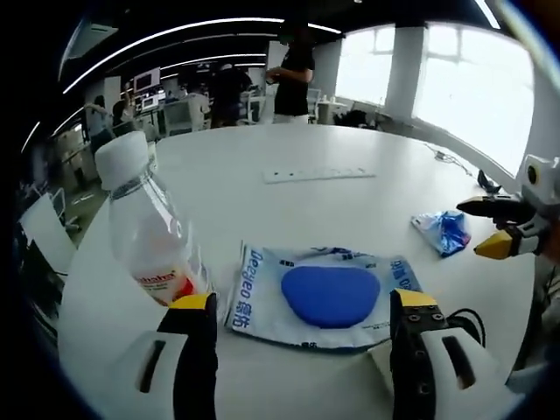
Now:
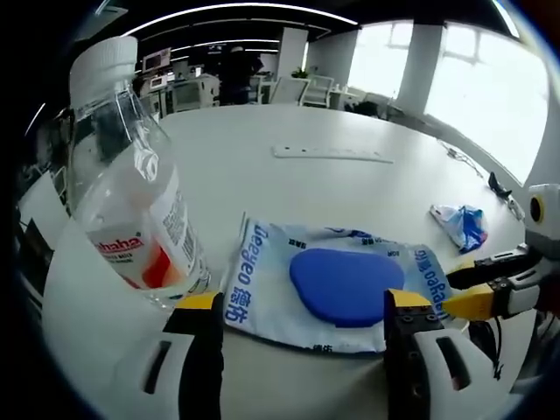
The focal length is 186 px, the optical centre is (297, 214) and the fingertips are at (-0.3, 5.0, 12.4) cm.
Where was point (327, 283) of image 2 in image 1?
[312, 294]
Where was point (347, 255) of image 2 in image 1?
[329, 270]
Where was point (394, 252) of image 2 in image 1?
[371, 264]
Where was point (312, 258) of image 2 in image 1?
[299, 274]
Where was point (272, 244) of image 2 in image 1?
[266, 265]
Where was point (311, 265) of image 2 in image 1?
[299, 280]
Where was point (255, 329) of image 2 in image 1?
[256, 332]
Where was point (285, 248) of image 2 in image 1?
[277, 267]
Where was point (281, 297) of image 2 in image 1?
[275, 306]
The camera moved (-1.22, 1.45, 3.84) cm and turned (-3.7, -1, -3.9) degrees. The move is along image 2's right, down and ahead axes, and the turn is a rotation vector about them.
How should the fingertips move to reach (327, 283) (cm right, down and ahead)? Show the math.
Match in image 1: (312, 294)
Lens distortion: too large to triangulate
Depth ≈ 14.6 cm
Right of the camera ≈ 2.5 cm
Down from the camera ≈ 5.8 cm
Offset = (right, down, depth) − fingertips = (2.5, 5.8, 14.6) − (-0.3, 5.0, 12.4) = (2.8, 0.8, 2.2) cm
Is that point where the fingertips would close? no
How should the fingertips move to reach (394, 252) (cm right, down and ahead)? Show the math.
Match in image 1: (371, 264)
Lens distortion: too large to triangulate
Depth ≈ 18.1 cm
Right of the camera ≈ 10.6 cm
Down from the camera ≈ 4.1 cm
Offset = (right, down, depth) − fingertips = (10.6, 4.1, 18.1) − (-0.3, 5.0, 12.4) = (10.9, -0.9, 5.7) cm
Is that point where the fingertips would close? no
